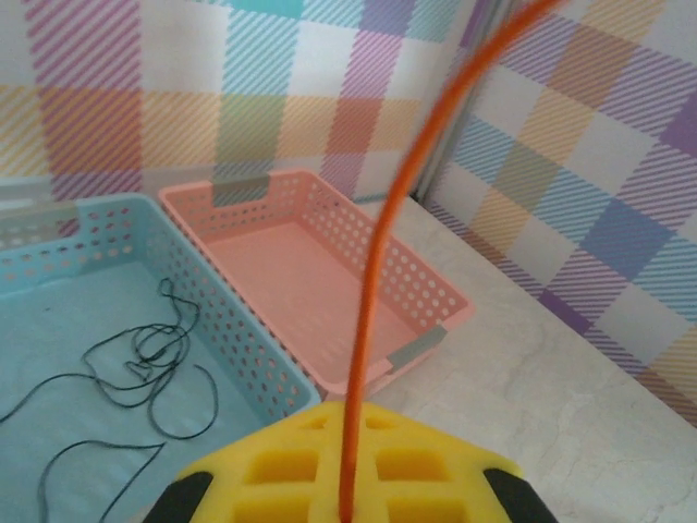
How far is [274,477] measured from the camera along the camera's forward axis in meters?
0.072

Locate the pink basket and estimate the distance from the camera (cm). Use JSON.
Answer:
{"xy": [295, 267], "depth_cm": 53.3}

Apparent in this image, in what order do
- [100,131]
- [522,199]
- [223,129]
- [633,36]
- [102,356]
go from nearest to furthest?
[102,356] < [100,131] < [223,129] < [633,36] < [522,199]

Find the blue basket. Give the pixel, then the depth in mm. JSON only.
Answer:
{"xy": [212, 316], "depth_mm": 384}

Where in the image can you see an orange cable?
(376, 241)

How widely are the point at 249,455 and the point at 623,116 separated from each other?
2.231ft

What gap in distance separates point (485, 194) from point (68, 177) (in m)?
0.621

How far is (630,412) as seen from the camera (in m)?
0.502

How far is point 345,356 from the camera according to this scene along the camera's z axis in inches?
17.50

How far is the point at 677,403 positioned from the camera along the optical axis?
0.586 m

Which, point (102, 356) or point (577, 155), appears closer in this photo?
point (102, 356)

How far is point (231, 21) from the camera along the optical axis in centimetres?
43.9

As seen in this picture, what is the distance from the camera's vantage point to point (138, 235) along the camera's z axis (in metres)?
0.444

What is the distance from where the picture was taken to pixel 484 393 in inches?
18.19

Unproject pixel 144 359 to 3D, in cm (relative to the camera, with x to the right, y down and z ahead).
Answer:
(-17.3, 8.4, 37.2)

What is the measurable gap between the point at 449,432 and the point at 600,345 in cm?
38.0

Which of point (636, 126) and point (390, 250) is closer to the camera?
point (390, 250)

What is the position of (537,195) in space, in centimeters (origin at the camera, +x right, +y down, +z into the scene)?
(31.2, -10.8, 68.2)

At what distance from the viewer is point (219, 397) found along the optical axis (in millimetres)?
370

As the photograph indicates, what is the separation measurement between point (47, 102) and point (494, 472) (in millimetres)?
470

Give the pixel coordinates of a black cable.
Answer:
[143,361]
